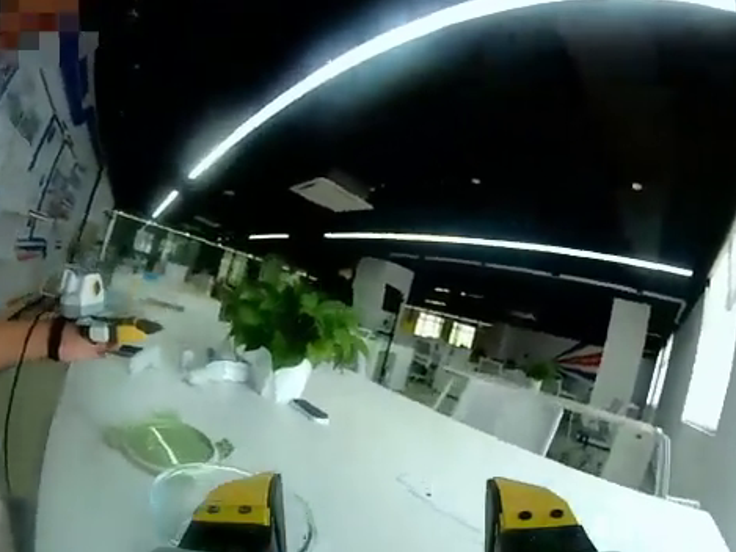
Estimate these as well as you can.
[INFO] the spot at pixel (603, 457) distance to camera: 2.9 m.
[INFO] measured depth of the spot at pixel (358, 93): 2.5 m.
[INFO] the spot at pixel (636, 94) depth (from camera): 1.3 m.
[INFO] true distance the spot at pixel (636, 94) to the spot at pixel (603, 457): 3.9 m.
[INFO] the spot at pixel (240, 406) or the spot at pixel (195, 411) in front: The spot at pixel (195, 411).
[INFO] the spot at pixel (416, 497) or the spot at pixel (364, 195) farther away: The spot at pixel (364, 195).
